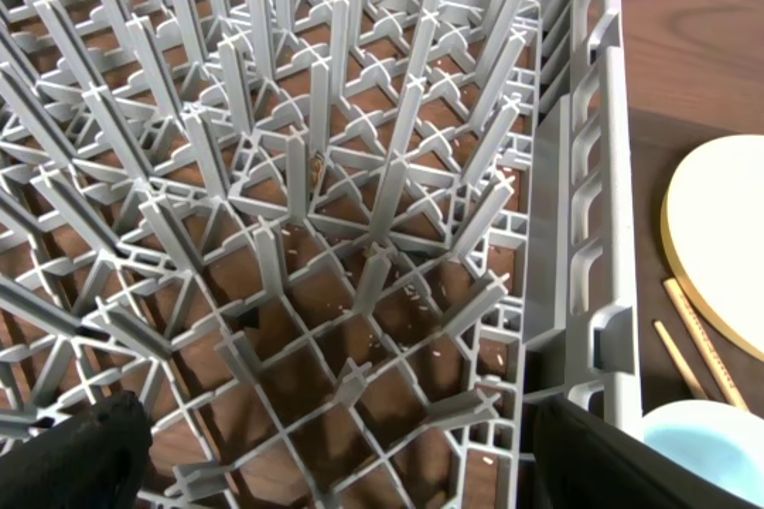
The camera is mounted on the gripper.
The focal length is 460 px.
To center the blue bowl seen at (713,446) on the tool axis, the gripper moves 19.2 centimetres right and 11.8 centimetres down.
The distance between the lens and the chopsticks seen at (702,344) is 28.7 centimetres.
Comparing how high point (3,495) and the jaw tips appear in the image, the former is lower.
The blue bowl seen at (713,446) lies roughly 24.5 centimetres from the fingertips.
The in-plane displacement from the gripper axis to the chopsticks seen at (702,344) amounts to 22.8 centimetres right and 10.4 centimetres down.
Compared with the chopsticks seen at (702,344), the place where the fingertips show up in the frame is lower.
